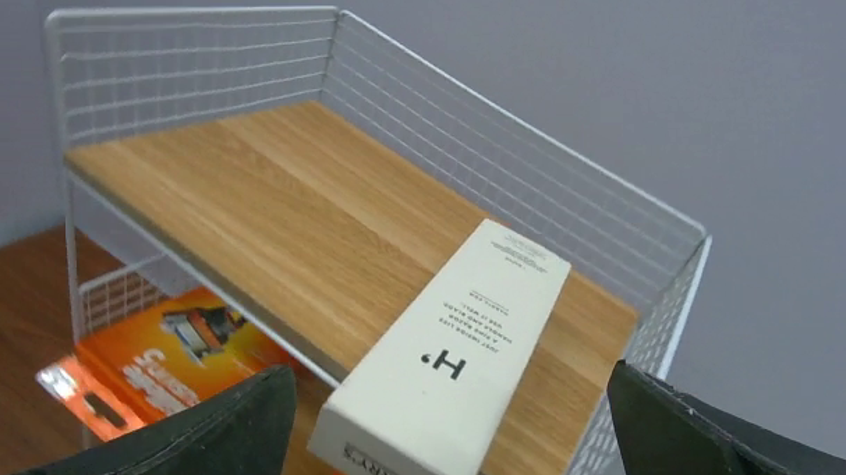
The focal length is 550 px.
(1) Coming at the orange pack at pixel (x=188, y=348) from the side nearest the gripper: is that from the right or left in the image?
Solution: Right
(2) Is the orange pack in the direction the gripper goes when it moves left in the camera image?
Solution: Yes
